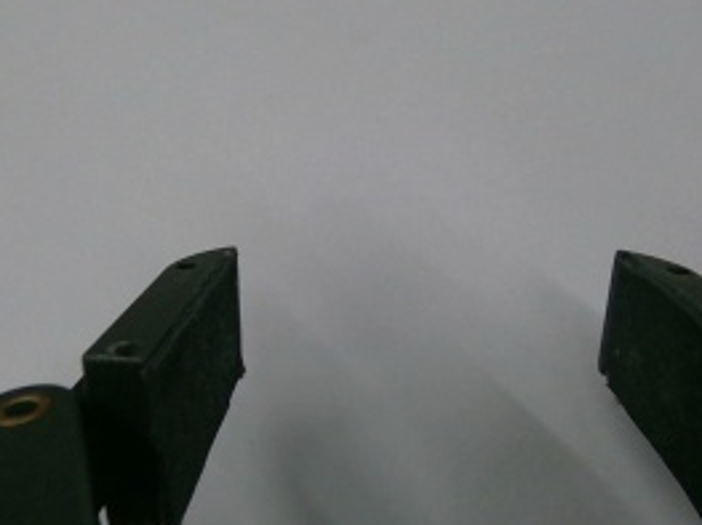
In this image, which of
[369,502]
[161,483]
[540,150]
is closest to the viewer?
[161,483]

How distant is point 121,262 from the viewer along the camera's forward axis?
0.139 m

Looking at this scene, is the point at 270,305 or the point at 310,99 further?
the point at 310,99

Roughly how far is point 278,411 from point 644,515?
0.070 meters

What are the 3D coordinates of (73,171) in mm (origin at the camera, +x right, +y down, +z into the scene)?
(-75, -25, 157)

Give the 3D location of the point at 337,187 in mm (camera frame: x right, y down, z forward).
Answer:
(-3, -19, 149)

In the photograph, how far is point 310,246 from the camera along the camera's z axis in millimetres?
139

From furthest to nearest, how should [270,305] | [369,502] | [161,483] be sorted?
[270,305] → [369,502] → [161,483]

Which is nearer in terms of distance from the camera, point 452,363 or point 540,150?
point 452,363

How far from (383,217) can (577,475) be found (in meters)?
0.071

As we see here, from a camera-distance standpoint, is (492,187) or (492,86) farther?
(492,86)

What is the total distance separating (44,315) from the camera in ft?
0.435

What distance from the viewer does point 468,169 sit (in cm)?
15.1

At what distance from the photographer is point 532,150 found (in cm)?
15.4

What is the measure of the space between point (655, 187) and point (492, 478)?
0.284 feet

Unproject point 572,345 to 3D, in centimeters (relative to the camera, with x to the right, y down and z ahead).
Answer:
(4.7, 1.8, 12.3)

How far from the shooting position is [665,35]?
0.180m

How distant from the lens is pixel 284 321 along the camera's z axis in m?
0.129

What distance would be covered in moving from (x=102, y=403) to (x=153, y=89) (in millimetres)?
132

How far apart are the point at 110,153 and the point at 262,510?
105 millimetres

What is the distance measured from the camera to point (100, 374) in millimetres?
65

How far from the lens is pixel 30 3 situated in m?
0.204

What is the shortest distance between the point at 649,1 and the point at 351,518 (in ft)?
0.621
